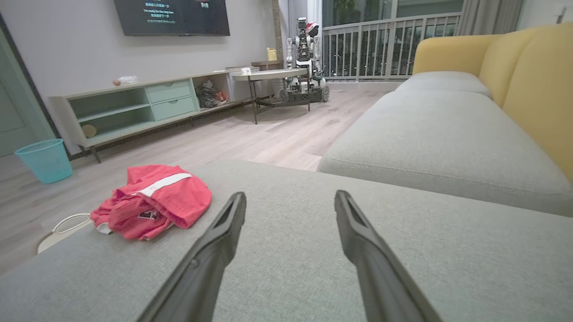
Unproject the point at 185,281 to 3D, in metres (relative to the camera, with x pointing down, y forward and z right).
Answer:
(0.030, 0.064, -0.030)

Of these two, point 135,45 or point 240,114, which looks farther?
point 240,114

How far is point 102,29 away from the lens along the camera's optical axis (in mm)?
1704

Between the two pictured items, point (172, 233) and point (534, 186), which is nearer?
point (172, 233)

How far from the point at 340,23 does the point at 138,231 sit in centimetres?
442.5

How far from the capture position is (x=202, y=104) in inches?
95.99

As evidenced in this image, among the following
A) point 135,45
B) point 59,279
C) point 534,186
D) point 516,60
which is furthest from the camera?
point 135,45

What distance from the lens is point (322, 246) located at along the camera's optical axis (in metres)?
0.263

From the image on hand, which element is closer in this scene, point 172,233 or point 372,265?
point 372,265

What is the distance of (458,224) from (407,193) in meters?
0.093

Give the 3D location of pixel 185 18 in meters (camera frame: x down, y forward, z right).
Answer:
(-1.631, 2.183, -1.024)

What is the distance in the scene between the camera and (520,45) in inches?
42.28

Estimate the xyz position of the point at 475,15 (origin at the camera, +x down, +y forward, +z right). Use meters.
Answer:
(-1.987, 2.536, 2.292)

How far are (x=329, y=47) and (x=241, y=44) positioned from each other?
68.32 inches

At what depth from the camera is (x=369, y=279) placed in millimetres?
68

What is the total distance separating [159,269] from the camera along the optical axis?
0.261 metres

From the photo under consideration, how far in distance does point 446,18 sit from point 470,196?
12.118 ft

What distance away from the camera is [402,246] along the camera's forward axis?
0.820ft

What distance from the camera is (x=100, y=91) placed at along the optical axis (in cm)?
161.2

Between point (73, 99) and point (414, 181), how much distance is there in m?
2.269

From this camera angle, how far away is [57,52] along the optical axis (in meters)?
1.517

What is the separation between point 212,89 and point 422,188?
8.822 ft

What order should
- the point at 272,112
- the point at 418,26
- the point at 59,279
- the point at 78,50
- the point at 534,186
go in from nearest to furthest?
the point at 59,279
the point at 534,186
the point at 78,50
the point at 272,112
the point at 418,26
